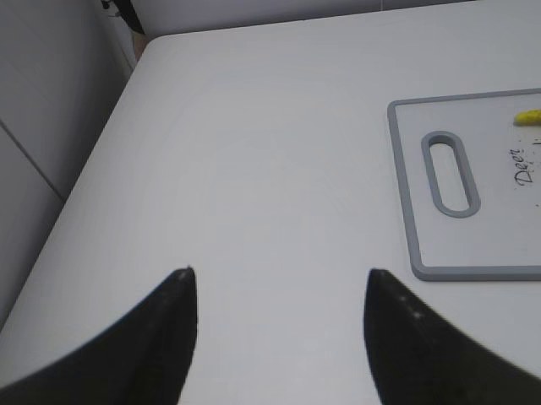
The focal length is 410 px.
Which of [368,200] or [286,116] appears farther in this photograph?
[286,116]

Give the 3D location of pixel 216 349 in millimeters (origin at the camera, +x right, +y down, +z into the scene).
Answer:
(-46, 131, 342)

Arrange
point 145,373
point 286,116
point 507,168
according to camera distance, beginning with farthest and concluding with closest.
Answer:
1. point 286,116
2. point 507,168
3. point 145,373

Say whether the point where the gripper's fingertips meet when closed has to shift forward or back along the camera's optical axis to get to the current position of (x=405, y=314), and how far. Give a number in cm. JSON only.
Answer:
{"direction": "back", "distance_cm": 2.1}

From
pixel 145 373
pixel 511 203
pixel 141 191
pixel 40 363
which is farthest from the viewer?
pixel 141 191

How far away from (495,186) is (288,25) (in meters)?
0.409

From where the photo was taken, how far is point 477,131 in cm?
44.0

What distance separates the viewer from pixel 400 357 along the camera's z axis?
0.104m

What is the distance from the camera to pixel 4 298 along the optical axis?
0.410m

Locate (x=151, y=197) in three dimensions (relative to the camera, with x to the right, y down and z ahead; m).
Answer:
(-0.136, 0.009, 0.466)

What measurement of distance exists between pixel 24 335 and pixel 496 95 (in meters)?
0.542

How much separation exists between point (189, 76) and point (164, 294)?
1.810 feet

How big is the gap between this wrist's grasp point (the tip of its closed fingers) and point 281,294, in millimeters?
250

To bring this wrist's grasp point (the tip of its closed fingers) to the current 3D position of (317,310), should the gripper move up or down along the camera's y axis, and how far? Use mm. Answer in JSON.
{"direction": "down", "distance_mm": 68}

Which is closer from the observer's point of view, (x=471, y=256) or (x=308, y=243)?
(x=471, y=256)

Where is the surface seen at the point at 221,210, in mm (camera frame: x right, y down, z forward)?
(-55, 22, 436)

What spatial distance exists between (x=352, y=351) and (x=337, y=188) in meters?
0.165

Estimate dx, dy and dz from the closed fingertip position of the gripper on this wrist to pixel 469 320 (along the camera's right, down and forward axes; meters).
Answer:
(0.149, 0.068, 0.203)

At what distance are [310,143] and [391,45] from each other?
0.208 metres

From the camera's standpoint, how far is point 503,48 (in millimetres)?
525

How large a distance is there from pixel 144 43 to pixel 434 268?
617mm

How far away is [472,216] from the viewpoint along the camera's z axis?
14.79 inches

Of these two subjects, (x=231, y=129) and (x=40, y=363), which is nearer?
(x=40, y=363)

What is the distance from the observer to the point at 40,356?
14.35 inches

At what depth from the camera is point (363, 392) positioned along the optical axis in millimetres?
303

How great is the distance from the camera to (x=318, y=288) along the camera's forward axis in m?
0.361

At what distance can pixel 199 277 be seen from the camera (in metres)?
0.389
